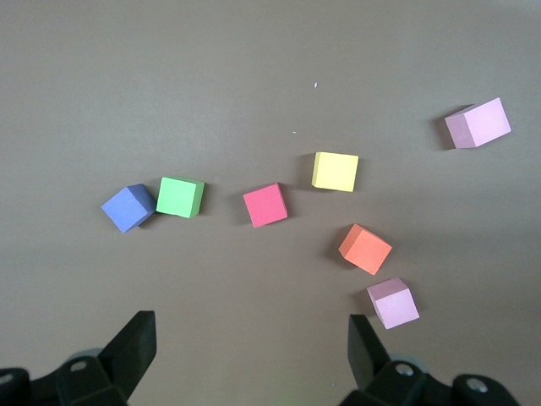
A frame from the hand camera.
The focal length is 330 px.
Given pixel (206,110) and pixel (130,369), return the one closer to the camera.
pixel (130,369)
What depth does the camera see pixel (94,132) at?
60.2 cm
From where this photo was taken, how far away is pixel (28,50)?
58.4 cm
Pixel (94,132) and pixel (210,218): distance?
26.7 cm
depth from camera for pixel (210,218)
62.2 cm
